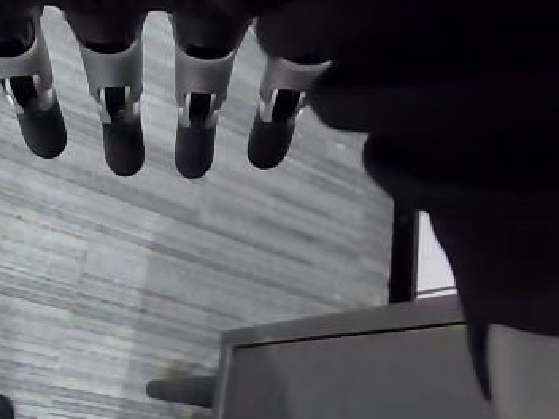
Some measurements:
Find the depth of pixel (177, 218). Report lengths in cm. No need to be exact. 68cm.
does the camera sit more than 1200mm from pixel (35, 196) No.
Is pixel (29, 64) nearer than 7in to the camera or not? Yes.
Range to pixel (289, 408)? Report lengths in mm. 337mm.
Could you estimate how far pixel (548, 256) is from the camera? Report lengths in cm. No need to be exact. 5cm.
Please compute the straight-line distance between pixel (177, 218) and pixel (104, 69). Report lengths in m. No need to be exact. 0.55m.
